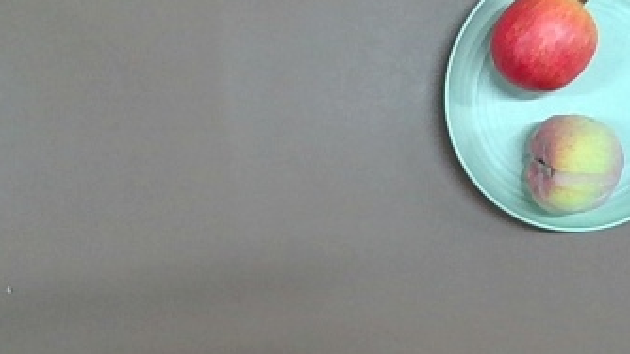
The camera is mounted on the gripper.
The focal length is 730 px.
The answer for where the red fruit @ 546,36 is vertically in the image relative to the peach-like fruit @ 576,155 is up.
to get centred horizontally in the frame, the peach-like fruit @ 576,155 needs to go left.
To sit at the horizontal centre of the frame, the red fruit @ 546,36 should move left.
